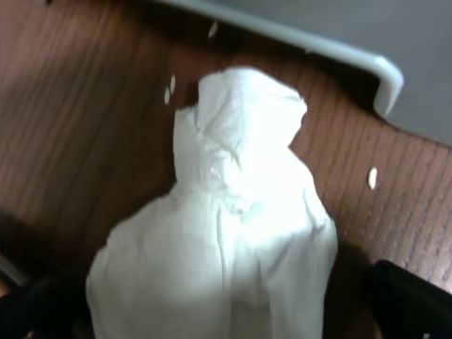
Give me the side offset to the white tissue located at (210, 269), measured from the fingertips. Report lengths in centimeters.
0.3 centimeters left
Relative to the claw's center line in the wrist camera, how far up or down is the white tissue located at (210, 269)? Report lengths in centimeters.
1.1 centimeters up
